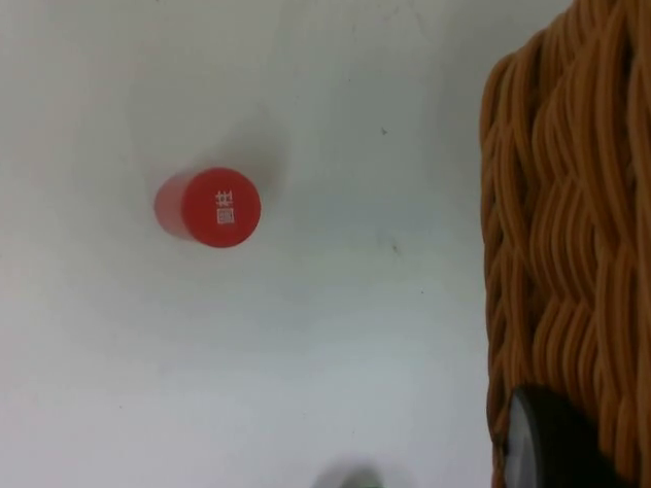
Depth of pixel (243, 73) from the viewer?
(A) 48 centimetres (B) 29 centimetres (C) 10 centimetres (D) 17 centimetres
(B)
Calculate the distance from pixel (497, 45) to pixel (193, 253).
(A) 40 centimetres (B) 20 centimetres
(B)
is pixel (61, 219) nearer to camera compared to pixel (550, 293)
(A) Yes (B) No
(B)
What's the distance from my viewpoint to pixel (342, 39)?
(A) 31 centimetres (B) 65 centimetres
(A)
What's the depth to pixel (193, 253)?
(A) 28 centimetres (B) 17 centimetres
(A)
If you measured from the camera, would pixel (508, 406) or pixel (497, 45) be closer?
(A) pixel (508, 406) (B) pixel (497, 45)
(A)
